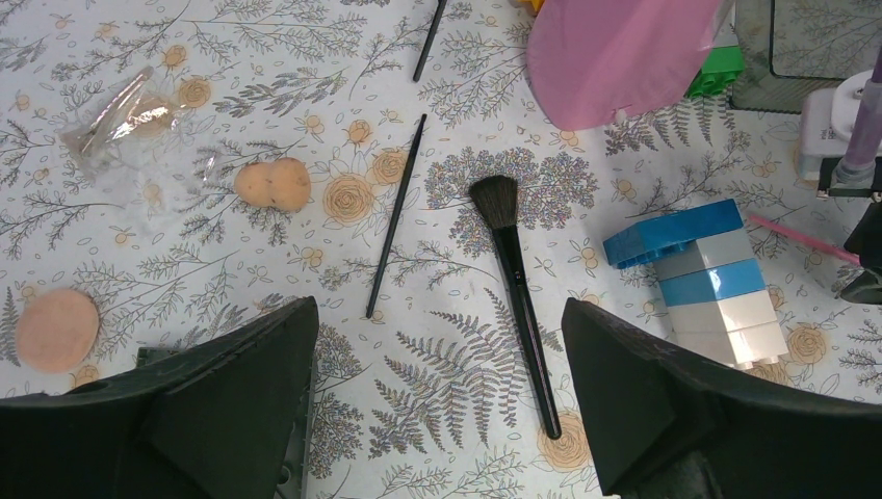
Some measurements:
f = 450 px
Hey, is the hand aimed at the thin black pencil at pixel <417, 135> to within about 36 millimetres? True or false?
False.
How far do the arm's fingertips sit from the green block in millimetres?
316
